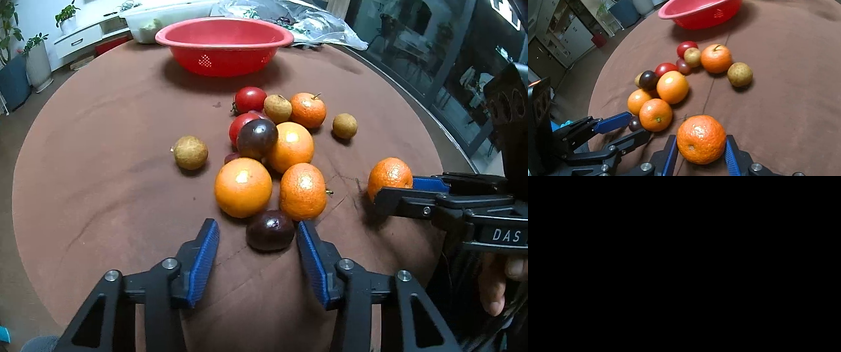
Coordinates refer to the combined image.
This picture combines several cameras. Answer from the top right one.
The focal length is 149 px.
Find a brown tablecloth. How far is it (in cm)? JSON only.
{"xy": [809, 79], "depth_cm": 13.3}
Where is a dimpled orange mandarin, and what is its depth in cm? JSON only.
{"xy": [701, 139], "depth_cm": 10.1}
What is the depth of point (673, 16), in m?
0.210
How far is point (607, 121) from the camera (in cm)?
17.2
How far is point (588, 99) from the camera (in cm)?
145.2
